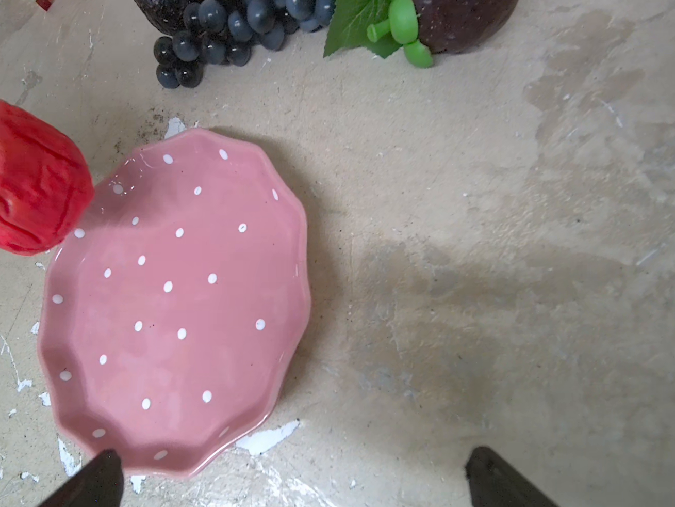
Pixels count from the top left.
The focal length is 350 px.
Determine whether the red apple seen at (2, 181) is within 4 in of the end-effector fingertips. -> no
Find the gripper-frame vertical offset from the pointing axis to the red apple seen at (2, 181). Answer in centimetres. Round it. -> Move the gripper 5 cm up.
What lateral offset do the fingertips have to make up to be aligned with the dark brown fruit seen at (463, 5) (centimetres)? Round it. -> My estimate is 8 cm right.
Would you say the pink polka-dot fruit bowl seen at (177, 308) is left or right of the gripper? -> That's left.
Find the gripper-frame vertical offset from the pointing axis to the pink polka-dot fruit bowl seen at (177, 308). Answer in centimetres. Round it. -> Shift 3 cm down.
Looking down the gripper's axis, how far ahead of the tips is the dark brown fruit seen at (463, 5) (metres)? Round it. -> Around 0.14 m forward.
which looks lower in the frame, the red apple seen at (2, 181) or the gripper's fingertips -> In the frame, the gripper's fingertips appear lower than the red apple seen at (2, 181).
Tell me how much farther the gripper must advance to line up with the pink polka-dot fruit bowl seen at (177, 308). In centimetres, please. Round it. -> 12 cm along the approach axis.
